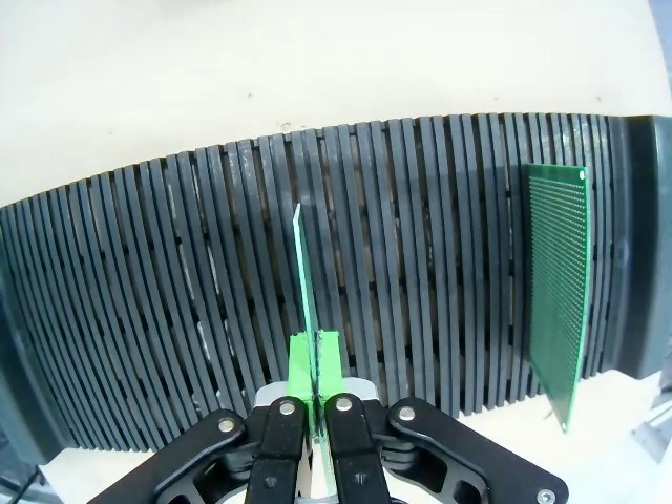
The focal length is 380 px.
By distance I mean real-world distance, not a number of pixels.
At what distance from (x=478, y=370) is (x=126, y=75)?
0.27 meters

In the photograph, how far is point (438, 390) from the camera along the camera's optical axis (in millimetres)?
218

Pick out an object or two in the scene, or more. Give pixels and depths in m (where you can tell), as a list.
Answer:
- held BCB (303,284)
- slotted rack (158,295): 0.191 m

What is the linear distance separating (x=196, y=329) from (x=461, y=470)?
0.526 feet

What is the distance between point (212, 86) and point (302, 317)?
137mm

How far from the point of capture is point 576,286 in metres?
0.14

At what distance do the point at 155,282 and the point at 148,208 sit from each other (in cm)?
4.0

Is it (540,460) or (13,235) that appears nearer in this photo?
(13,235)

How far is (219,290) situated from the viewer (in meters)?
0.20

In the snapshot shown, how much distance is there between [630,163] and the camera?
0.18 metres

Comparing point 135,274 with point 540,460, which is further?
point 540,460

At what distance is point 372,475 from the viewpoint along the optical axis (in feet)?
0.25

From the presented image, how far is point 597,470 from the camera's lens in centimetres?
28.2

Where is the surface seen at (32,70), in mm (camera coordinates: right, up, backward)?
(-205, 127, -173)

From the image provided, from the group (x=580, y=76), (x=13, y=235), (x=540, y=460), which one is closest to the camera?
(x=13, y=235)

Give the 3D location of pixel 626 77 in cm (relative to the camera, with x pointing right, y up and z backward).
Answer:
(21.0, 13.2, -19.7)

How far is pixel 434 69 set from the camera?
0.633ft

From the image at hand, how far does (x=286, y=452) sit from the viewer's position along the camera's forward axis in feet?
0.28
